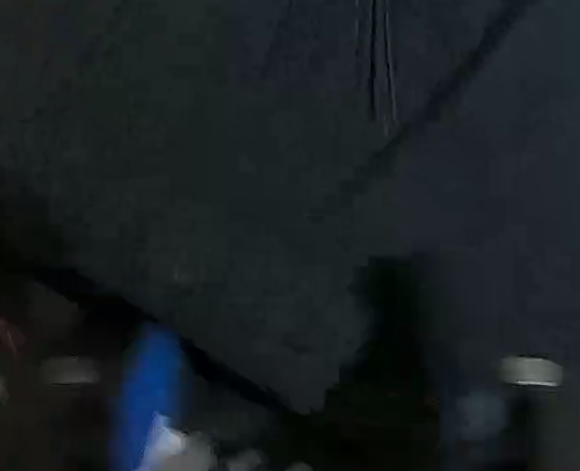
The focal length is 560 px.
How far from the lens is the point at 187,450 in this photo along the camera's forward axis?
11.3cm

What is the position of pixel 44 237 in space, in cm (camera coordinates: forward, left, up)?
(10.7, 5.0, -0.2)

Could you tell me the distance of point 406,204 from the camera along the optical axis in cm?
13.3

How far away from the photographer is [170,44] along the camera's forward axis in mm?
128

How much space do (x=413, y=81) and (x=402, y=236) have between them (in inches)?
1.73

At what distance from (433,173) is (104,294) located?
0.274ft

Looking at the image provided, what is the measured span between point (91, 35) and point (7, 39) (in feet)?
0.07

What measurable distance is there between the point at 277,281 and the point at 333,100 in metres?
0.05

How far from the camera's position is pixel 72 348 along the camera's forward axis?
3.31 inches

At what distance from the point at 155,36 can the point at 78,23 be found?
20mm

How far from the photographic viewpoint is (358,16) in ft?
0.47

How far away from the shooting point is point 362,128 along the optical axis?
0.14m

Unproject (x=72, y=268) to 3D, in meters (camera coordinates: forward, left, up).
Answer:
(0.106, 0.043, -0.008)

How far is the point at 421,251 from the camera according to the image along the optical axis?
13.0cm

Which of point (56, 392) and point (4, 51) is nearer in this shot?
point (56, 392)

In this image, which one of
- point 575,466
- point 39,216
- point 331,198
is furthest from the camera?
point 331,198

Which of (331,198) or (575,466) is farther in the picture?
(331,198)

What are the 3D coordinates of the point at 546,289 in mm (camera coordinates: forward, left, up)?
(138, -68, -17)

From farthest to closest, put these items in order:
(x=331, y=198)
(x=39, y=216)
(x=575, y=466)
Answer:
(x=331, y=198), (x=39, y=216), (x=575, y=466)

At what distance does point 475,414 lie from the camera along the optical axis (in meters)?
0.07

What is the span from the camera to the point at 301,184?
12.7 centimetres

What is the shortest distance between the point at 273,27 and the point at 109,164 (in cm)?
5.8

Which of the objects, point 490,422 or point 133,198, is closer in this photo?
point 490,422
